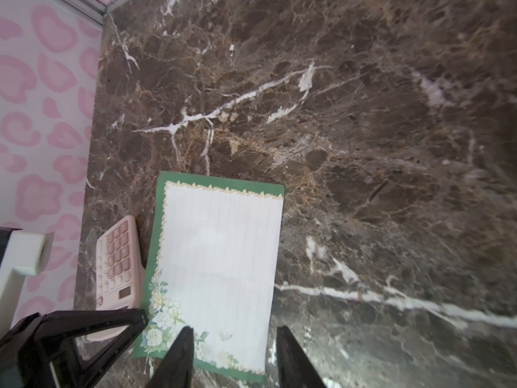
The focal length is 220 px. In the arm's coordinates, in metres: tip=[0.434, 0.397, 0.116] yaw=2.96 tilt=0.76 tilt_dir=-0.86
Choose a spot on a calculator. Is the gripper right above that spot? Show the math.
Calculator: pixel (120, 271)
Spot straight below the gripper: (307, 257)
Gap right in the picture ≈ -0.253 m
Gap up in the picture ≈ -0.055 m
Picture right, in the arm's axes = (cos(yaw), sin(yaw)) = (cos(2.96), sin(2.96)) = (-0.984, 0.181)
Picture up, in the arm's axes = (-sin(yaw), cos(yaw)) = (-0.181, -0.984)
Move = gap right × picture right + gap up × picture up = -0.253 × (-0.984, 0.181) + (-0.055) × (-0.181, -0.984) = (0.259, 0.008) m
New position = tip + move = (0.434, 0.397) + (0.259, 0.008) = (0.693, 0.405) m
Distance to move = √(0.259² + 0.008²) = 0.259 m
Lined up (within 0.02 m)? 0.259 ≥ 0.02, so no
